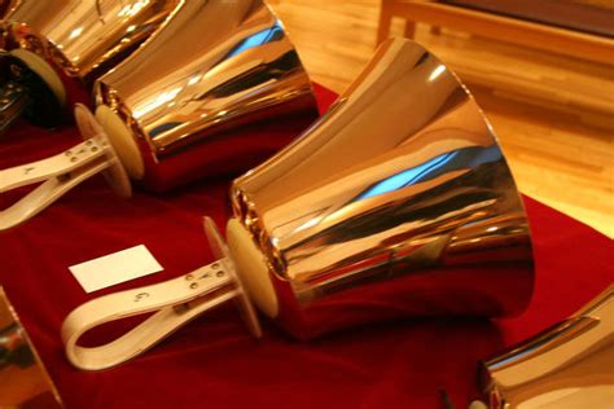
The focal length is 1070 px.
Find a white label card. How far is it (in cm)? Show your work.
Position in the image: (115, 268)
Opposite edges: (75, 277), (157, 260)
Size in the image = √((157 - 75)² + (277 - 260)²) = 84 px
True size ≈ 8.4 cm
Depth = focal length · true size / size in the image = 1070 · 8.4 / 84 = 107.0 cm
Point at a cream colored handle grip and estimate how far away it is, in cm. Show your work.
Position in the image: (141, 302)
Opposite edges: (65, 348), (232, 278)
Size in the image = √((232 - 65)² + (348 - 278)²) = 181 px
True size ≈ 16.4 cm
Depth = focal length · true size / size in the image = 1070 · 16.4 / 181 = 97.0 cm
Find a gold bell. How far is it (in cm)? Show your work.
Position in the image: (365, 214)
Opposite edges: (66, 346), (501, 155)
Size in the image = √((501 - 66)² + (346 - 155)²) = 475 px
True size ≈ 41.4 cm
Depth = focal length · true size / size in the image = 1070 · 41.4 / 475 = 93.3 cm
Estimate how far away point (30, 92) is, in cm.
126.0
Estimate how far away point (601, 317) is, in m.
0.871
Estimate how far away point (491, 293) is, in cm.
96.9
